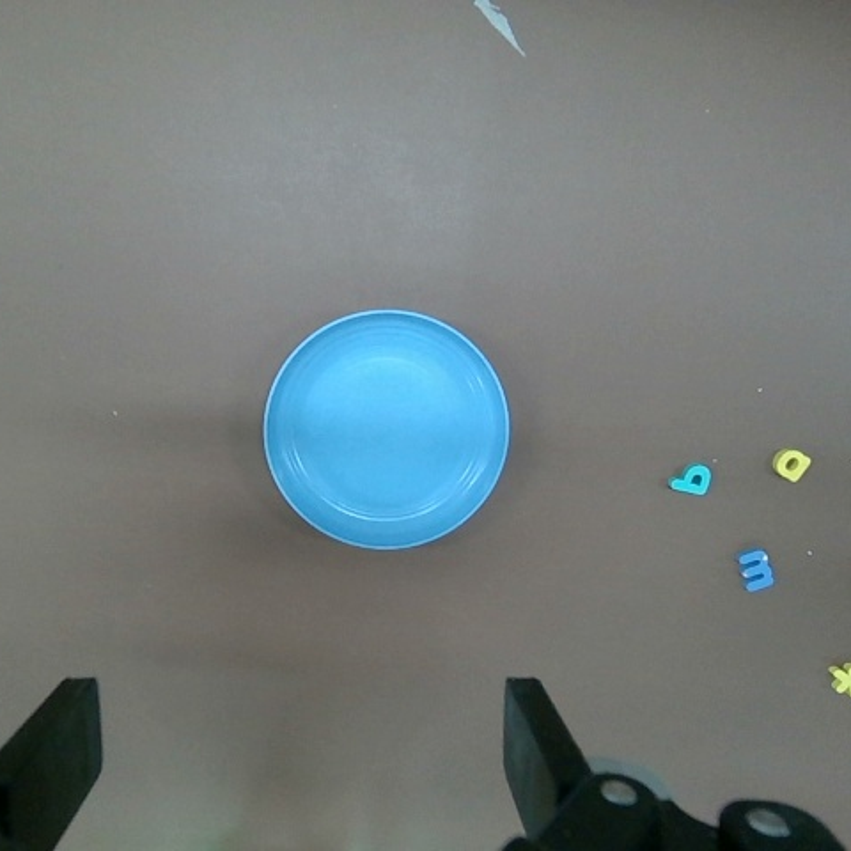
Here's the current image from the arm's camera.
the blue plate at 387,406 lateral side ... right
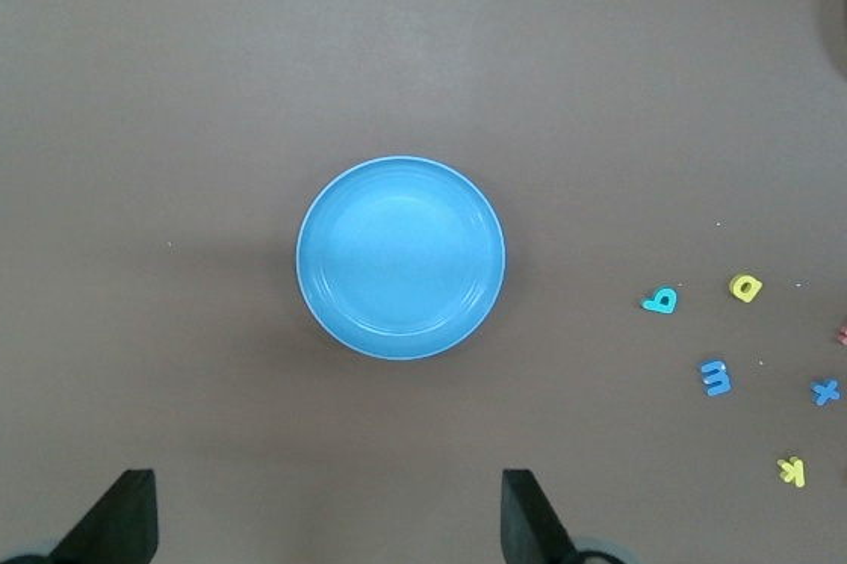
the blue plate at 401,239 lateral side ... right
